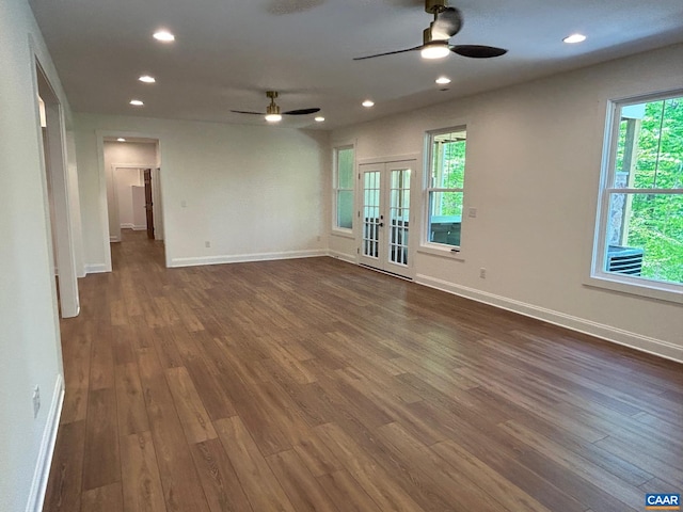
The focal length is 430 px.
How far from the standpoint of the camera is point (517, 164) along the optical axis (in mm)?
5027

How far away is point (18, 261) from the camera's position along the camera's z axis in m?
1.94

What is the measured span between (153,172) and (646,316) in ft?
39.1

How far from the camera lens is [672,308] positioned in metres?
3.71

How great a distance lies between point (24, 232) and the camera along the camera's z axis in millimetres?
2121

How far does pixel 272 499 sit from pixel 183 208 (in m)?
6.63

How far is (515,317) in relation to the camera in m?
4.96

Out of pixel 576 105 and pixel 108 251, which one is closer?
pixel 576 105

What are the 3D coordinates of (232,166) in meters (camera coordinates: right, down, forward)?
(-2.06, -1.68, 8.08)

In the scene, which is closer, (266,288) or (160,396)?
(160,396)

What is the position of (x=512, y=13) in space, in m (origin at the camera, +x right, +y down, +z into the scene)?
(1.19, -1.69, 2.98)

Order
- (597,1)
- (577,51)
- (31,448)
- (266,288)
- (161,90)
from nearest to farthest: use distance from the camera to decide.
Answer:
1. (31,448)
2. (597,1)
3. (577,51)
4. (161,90)
5. (266,288)

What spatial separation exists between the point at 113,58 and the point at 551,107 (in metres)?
4.42

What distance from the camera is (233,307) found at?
5.26 metres

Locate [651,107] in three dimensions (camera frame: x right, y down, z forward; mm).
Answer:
(2802, -1345, 3879)

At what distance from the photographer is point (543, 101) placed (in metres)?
4.68

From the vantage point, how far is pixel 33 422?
6.66 feet

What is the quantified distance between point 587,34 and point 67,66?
187 inches

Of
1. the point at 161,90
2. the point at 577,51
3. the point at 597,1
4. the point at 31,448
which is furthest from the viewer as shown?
the point at 161,90

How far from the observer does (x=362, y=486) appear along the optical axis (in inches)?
83.1

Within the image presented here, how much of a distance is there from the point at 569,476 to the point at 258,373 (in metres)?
2.19

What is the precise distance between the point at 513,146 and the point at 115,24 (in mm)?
4163
